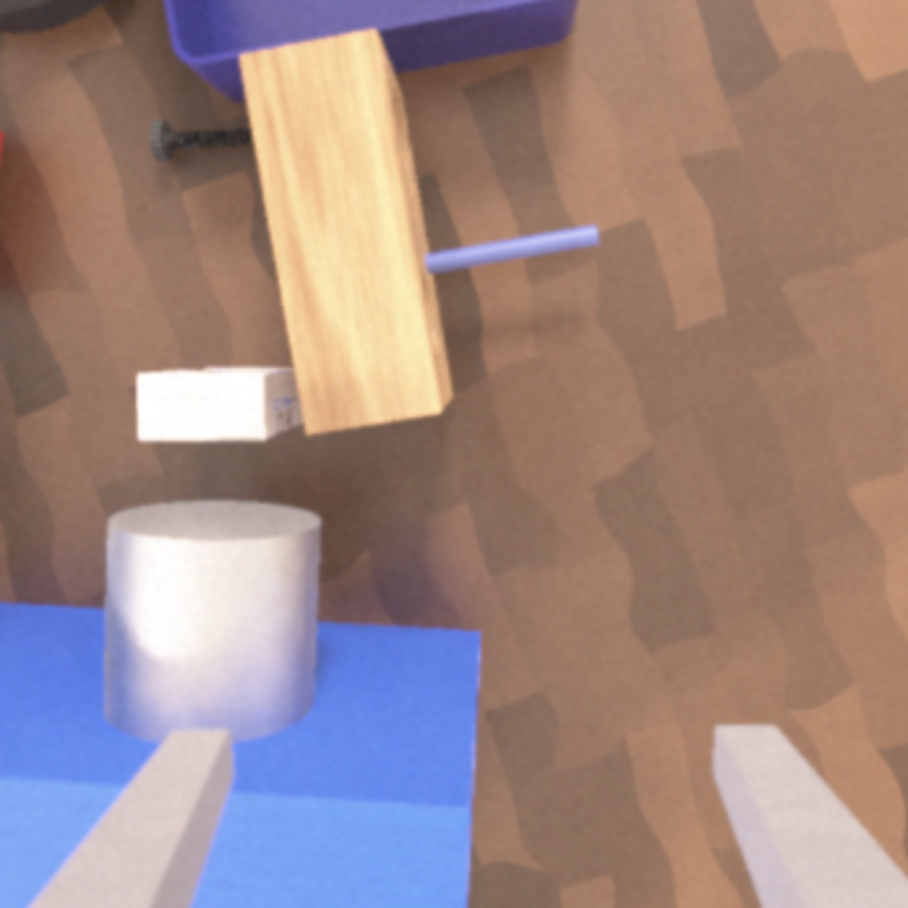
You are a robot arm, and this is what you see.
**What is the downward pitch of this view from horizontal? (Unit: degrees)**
83

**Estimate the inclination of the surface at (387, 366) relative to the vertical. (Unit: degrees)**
90

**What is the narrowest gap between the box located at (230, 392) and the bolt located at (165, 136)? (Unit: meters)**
0.062

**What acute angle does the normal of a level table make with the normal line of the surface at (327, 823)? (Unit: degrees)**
0

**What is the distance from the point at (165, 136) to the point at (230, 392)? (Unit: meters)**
0.093

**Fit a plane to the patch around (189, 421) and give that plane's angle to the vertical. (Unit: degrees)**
89

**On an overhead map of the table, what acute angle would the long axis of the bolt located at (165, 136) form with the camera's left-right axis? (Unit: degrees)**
2

